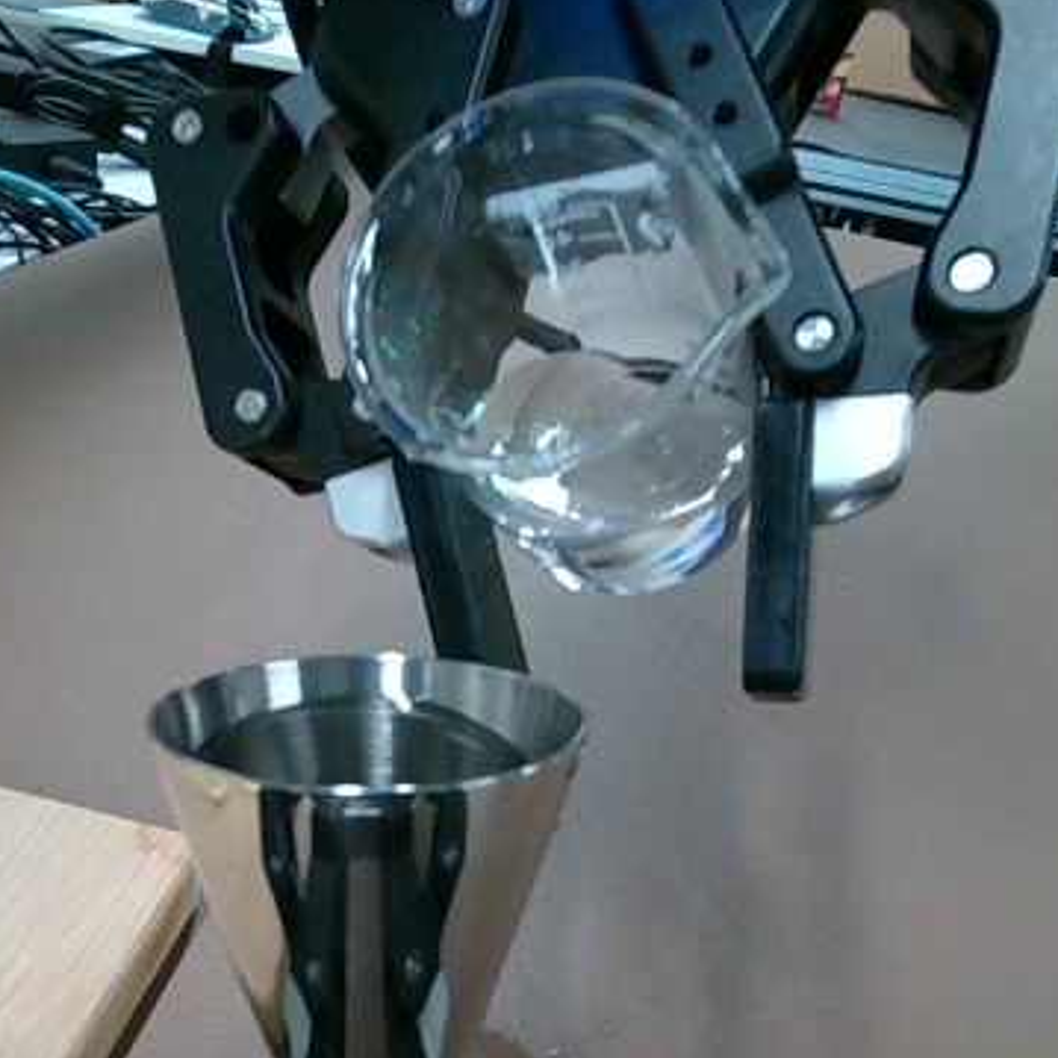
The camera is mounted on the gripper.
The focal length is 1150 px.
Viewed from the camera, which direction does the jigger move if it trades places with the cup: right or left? right
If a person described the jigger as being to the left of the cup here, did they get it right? yes
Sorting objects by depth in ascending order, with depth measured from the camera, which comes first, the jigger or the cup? the jigger
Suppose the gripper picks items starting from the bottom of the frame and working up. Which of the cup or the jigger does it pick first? the jigger
